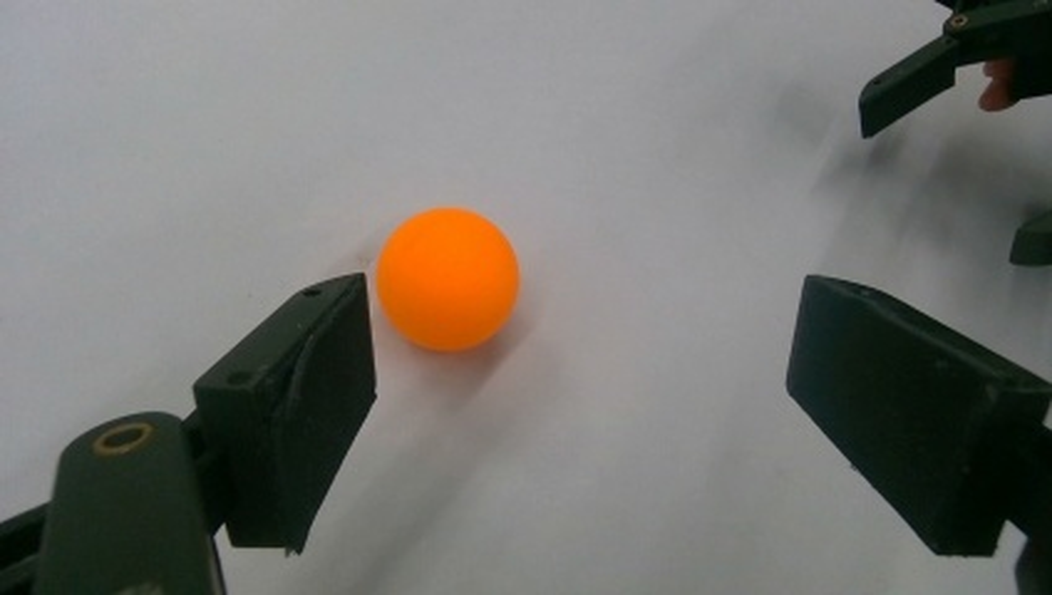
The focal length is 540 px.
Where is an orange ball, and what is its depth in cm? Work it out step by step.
Pixel: (447, 266)
Opposite edges: (447, 209), (447, 350)
Size in pixels = 350 - 209 = 141 px
Physical size ≈ 3.8 cm
Distance from the camera = focal length × physical size / size in pixels = 540 × 3.8 / 141 = 14.6 cm
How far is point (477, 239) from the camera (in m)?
0.145
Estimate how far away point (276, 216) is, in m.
0.175
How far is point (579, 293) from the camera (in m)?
0.186
